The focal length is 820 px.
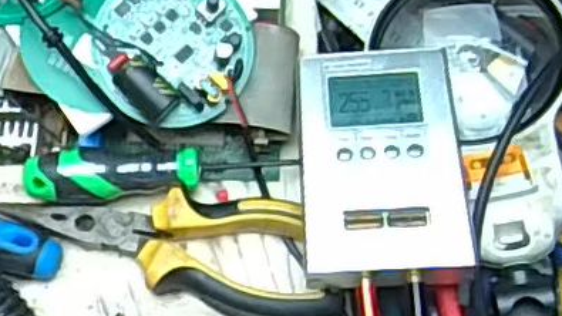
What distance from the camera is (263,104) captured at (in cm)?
37.1

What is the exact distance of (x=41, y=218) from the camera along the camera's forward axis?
0.371m

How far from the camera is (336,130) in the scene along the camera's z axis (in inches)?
14.12

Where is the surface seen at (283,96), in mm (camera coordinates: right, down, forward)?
(1, -28, 373)

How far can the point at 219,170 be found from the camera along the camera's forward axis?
39.3cm

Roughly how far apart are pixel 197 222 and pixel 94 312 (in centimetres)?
6.0

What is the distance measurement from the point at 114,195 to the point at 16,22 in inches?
3.54

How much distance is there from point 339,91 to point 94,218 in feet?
0.407

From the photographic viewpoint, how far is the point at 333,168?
0.350 meters

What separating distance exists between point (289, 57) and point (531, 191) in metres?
0.121

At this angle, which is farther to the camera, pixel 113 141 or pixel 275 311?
pixel 113 141

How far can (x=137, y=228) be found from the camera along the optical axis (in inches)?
14.50

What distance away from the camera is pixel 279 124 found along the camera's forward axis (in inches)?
14.59

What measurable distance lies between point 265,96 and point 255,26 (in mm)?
34

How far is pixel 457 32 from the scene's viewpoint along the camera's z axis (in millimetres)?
455

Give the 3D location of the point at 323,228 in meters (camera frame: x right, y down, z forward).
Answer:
(0.017, 0.028, 0.340)

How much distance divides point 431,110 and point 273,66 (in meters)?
0.074

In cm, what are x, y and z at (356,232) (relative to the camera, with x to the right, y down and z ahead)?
(3.1, 3.0, 34.2)

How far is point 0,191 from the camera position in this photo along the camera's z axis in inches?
15.01
